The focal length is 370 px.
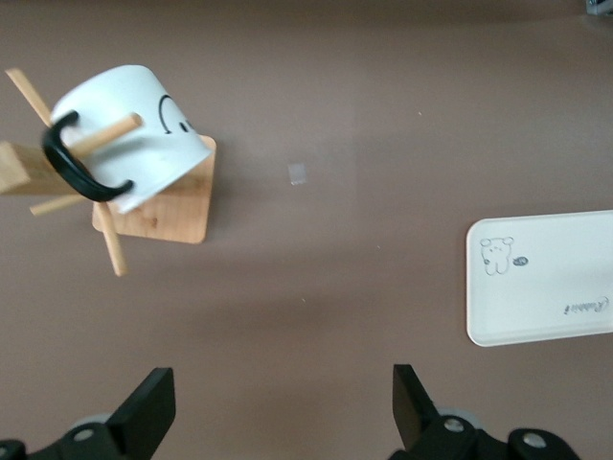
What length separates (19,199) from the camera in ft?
1.74

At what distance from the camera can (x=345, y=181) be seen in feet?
1.92

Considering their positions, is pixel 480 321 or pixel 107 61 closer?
pixel 107 61

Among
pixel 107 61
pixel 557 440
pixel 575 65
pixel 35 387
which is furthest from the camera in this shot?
pixel 575 65

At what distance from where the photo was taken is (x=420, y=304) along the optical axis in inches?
24.40

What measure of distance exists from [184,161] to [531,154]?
1.886 ft

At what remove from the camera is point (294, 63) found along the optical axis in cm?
55.6

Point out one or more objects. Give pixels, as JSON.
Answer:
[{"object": "cup", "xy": [139, 132]}]

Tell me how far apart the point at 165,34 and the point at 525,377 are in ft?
2.68

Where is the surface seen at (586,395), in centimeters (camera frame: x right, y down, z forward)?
(51.0, 29.6, 67.7)

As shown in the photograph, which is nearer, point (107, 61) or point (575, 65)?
point (107, 61)

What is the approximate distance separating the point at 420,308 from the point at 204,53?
52.2 cm

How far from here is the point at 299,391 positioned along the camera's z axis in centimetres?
61.1

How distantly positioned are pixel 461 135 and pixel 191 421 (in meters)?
0.64

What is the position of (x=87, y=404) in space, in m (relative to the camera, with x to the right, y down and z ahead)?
(-0.345, 0.266, 0.572)

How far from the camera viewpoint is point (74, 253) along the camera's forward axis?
1.795 ft

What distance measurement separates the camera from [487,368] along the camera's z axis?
64.7 cm

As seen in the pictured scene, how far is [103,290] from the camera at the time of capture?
558mm
